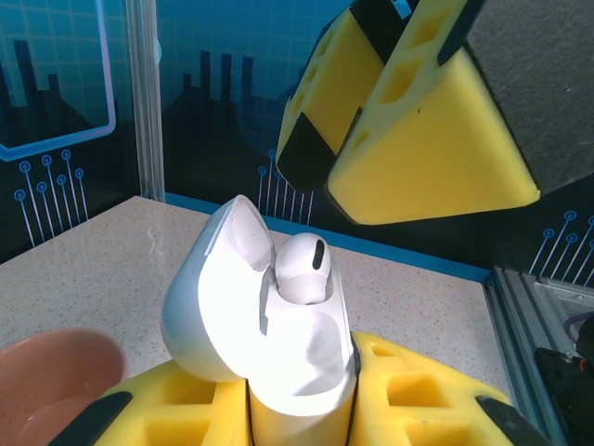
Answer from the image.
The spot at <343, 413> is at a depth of 6.5 cm.
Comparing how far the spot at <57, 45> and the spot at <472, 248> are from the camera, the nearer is the spot at <57, 45>.
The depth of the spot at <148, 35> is 66.8 cm.
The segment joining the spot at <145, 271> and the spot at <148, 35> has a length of 44.3 cm.
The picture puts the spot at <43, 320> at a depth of 43.8 cm.
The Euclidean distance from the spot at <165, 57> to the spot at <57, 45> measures 19.5 cm.
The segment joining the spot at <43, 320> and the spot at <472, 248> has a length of 68.5 cm.
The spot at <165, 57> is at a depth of 69.5 cm.
